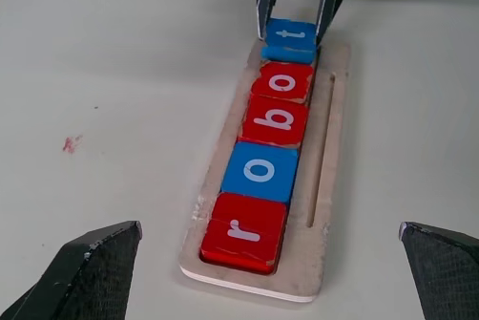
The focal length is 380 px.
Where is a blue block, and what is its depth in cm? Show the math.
Position in the image: (260, 171)
Opposite edges: (228, 164), (294, 177)
Apparent size = sqrt((294 - 228)^2 + (177 - 164)^2) = 67 px
Real size ≈ 3.1 cm
Distance from the camera = focal length * real size / apparent size = 380 * 3.1 / 67 = 17.6 cm
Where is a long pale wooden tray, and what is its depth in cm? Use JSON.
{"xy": [296, 281], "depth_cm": 15.0}
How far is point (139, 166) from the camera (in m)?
0.19
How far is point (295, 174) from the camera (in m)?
0.18
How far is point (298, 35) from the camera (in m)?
0.22
